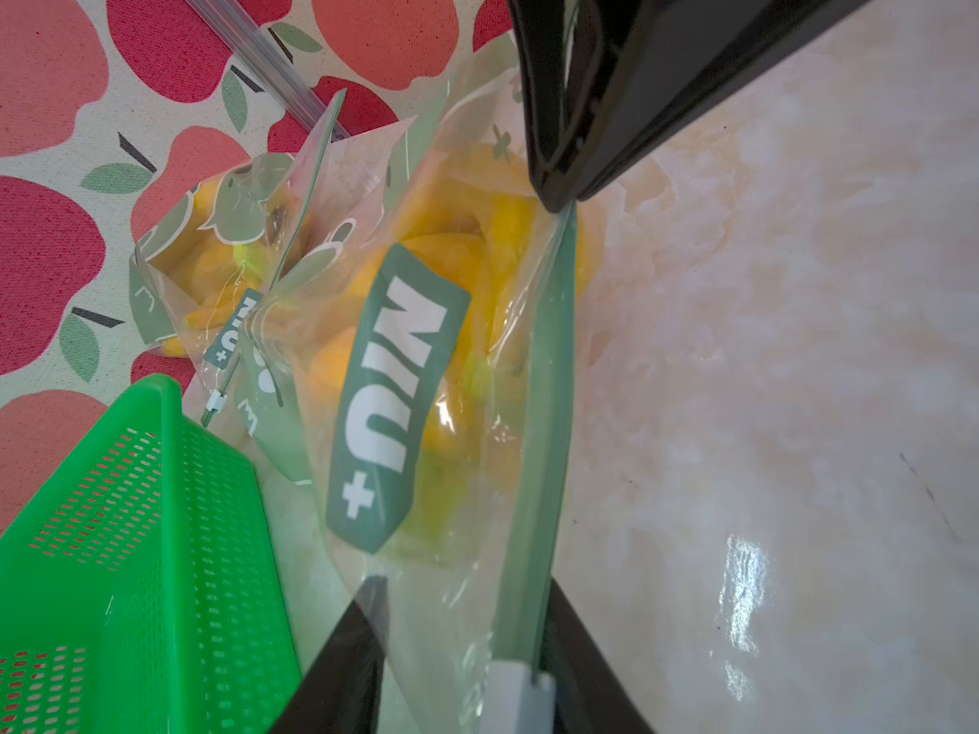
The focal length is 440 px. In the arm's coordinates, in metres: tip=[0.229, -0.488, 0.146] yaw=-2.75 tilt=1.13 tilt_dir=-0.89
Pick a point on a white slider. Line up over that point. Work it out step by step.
White slider: pixel (520, 702)
Where the gripper would land: (621, 622)
Error right in the picture ≈ 0.023 m (measured parallel to the ground, though from here the point appears left of the landing spot)
Error up in the picture ≈ -0.016 m
Picture right, in the arm's axes = (cos(yaw), sin(yaw)) = (cos(-2.75), sin(-2.75)) = (-0.924, -0.382)
Picture up, in the arm's axes = (-sin(yaw), cos(yaw)) = (0.382, -0.924)
Move = error right × picture right + error up × picture up = 0.023 × (-0.924, -0.382) + (-0.016) × (0.382, -0.924) = (-0.027, 0.006) m
Goal = tip + move = (0.229, -0.488) + (-0.027, 0.006) = (0.202, -0.482) m
Length of the move = √((-0.027)² + 0.006²) = 0.028 m
Lined up before the move (within 0.02 m)? 0.028 ≥ 0.02, so no
